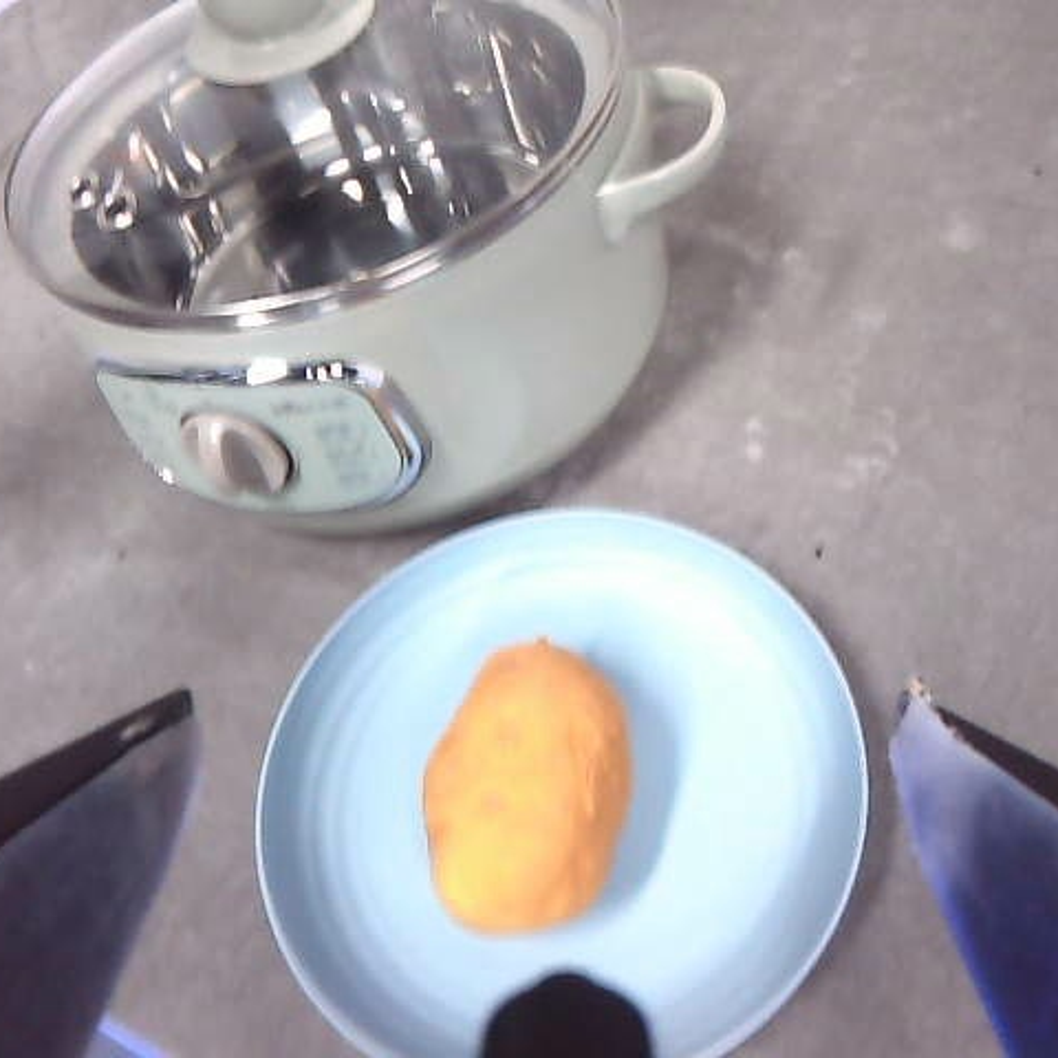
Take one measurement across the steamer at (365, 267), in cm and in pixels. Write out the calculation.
Physical size: about 24.2 cm
Opposite edges: (25, 267), (664, 267)
Size in pixels = 664 - 25 = 639 px
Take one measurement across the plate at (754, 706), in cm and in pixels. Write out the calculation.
Physical size: about 20.3 cm
Opposite edges: (258, 782), (867, 782)
Size in pixels = 867 - 258 = 609 px
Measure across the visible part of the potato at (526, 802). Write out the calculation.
Physical size: about 9.0 cm
Opposite edges: (526, 642), (526, 933)
Size in pixels = 933 - 642 = 291 px
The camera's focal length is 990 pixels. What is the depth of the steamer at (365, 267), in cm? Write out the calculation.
Depth = focal length * physical size / size in pixels = 990 * 24.2 / 639 = 37.5 cm
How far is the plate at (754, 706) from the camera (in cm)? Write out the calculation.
Depth = focal length * physical size / size in pixels = 990 * 20.3 / 609 = 33.0 cm
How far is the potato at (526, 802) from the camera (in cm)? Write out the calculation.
Depth = focal length * physical size / size in pixels = 990 * 9.0 / 291 = 30.6 cm
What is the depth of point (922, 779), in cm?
10.3
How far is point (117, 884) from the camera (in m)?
0.089
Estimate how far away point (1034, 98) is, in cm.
50.8
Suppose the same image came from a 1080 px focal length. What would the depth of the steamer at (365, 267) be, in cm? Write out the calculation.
Depth = focal length * physical size / size in pixels = 1080 * 24.2 / 639 = 40.9 cm
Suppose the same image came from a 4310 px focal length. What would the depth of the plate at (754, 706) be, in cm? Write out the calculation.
Depth = focal length * physical size / size in pixels = 4310 * 20.3 / 609 = 143.7 cm
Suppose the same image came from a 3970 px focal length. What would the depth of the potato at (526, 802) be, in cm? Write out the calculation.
Depth = focal length * physical size / size in pixels = 3970 * 9.0 / 291 = 122.8 cm
